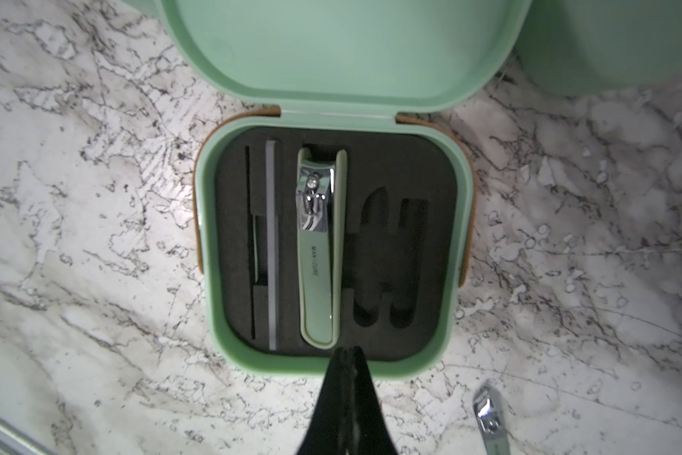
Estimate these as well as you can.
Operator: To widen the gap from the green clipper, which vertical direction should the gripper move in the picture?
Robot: Down.
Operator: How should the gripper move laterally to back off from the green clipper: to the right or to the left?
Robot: Right.
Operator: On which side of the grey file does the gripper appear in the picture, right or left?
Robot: Right.
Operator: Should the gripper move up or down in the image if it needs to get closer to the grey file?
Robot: Up.
